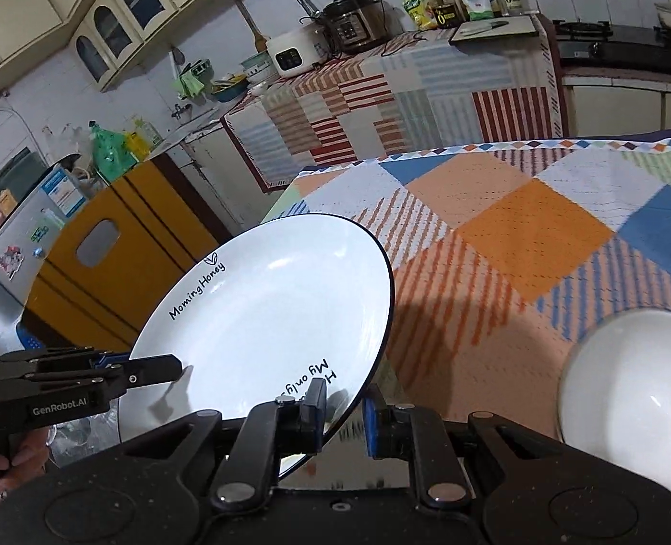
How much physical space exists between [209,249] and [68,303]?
0.949 ft

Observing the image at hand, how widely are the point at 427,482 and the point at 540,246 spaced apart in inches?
11.94

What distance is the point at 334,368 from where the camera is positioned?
0.167m

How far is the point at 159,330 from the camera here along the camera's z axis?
235 millimetres

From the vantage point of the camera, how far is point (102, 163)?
1878mm

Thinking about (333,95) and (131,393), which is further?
(333,95)

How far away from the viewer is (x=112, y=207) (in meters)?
0.548

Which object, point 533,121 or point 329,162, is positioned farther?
point 329,162

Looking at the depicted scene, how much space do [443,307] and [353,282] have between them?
143 mm

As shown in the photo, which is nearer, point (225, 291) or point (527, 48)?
point (225, 291)

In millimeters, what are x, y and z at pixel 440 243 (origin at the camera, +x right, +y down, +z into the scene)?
(107, -30, 356)

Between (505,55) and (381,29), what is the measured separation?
58.3 cm

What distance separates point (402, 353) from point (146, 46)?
86.92 inches

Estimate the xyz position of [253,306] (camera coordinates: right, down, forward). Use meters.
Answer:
(-0.054, 0.022, 0.230)

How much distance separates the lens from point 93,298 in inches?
20.28

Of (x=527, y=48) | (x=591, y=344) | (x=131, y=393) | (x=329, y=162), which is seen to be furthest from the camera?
(x=329, y=162)

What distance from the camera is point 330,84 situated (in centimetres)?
120.3

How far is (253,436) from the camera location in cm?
7.5

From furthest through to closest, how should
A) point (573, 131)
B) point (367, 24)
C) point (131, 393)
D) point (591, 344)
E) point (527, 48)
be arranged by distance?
point (367, 24) → point (573, 131) → point (527, 48) → point (131, 393) → point (591, 344)

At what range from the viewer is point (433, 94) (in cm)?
107.5

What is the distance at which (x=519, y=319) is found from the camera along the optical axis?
0.853ft

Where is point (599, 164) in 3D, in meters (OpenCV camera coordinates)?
(0.311, -0.138, 0.329)

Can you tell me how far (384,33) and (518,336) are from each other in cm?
142.9
